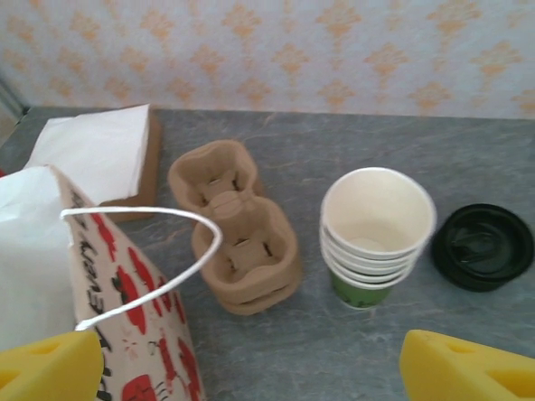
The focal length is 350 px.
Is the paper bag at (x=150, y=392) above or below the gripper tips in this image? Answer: Below
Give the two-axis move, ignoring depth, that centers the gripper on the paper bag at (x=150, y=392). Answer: 69 millimetres left, 145 millimetres down
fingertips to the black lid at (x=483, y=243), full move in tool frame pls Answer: 263 millimetres right, 130 millimetres down, 271 millimetres forward
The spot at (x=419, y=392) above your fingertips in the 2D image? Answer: No
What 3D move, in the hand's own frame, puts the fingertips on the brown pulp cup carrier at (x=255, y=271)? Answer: 5 millimetres right, 136 millimetres down, 227 millimetres forward
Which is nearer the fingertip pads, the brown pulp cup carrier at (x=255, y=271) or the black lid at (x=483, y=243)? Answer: The brown pulp cup carrier
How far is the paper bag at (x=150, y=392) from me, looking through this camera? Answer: 243 millimetres
